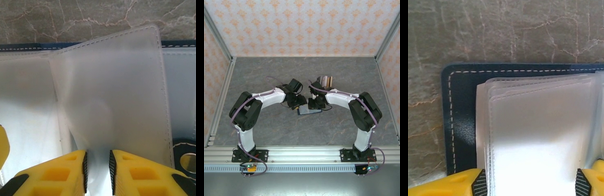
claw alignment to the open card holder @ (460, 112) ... Left: 0.03 meters / up: 0.03 meters.
